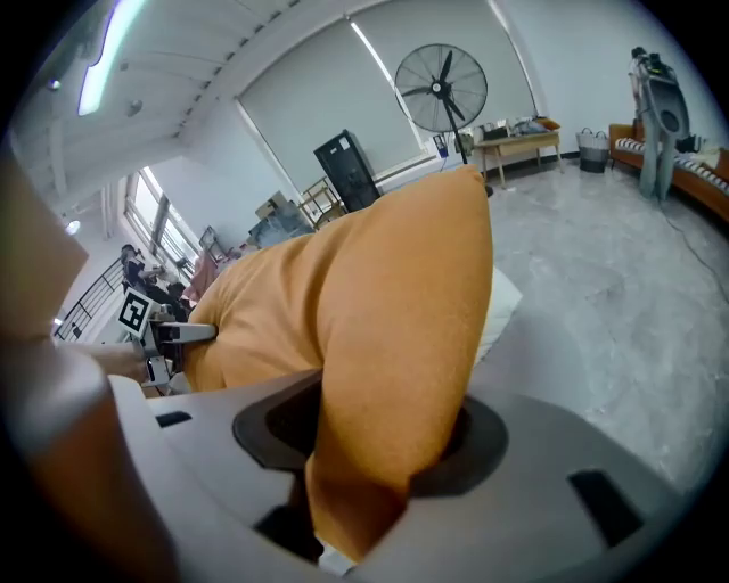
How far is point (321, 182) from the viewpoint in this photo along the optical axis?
5.981ft

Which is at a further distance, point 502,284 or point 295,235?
point 295,235

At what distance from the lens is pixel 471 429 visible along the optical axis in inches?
2.86

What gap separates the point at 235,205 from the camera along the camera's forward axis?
83.74 inches

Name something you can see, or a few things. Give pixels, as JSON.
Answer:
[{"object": "orange cloth", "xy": [387, 377]}]

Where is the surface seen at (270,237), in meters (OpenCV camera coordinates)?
(-1.246, -0.639, 1.887)

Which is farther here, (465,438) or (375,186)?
(375,186)

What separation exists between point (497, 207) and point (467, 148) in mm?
925

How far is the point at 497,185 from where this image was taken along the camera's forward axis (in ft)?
4.642

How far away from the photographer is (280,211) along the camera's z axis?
181.0 centimetres

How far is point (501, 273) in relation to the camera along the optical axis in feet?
1.197

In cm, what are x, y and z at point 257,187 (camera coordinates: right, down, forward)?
(-161.5, -144.8, 196.3)

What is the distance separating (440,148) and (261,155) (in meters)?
2.230

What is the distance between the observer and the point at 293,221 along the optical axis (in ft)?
6.504

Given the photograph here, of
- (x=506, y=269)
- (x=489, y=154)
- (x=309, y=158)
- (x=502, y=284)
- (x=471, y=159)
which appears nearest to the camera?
(x=502, y=284)

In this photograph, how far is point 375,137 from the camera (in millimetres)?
1661

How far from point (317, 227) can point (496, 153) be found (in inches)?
71.78

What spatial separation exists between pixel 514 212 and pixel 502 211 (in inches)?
3.71
